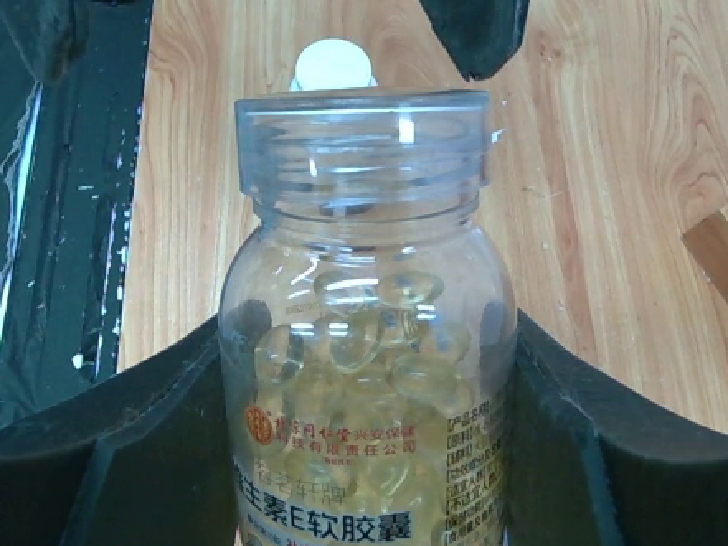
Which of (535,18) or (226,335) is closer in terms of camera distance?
(226,335)

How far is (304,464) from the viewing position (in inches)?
3.80

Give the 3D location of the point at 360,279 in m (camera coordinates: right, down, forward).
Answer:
(0.000, 0.001, 0.091)

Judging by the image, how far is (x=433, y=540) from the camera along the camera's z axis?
102mm

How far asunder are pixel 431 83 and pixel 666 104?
164mm

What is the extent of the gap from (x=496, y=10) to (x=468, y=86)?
1.059ft

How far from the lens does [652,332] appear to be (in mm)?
377

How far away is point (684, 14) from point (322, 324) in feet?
1.563

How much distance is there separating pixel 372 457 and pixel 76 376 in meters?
0.312

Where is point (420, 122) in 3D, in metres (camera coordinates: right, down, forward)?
(0.008, -0.020, 0.085)

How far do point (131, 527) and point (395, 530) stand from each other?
3.9 cm

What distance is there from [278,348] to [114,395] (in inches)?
0.91

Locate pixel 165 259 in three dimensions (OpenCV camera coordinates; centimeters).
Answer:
(-11.5, -0.8, 38.3)

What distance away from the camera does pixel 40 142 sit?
40.3 cm

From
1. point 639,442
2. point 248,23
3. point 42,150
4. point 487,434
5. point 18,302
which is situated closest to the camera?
point 639,442

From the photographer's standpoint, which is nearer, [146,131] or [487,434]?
[487,434]

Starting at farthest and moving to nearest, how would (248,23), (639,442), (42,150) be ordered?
(248,23) → (42,150) → (639,442)

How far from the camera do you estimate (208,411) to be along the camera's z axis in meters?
0.107

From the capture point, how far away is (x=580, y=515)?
0.072m

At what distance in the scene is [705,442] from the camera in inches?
2.63

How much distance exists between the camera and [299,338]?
0.305ft

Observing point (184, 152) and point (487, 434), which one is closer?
point (487, 434)

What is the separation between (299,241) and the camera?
3.65 inches
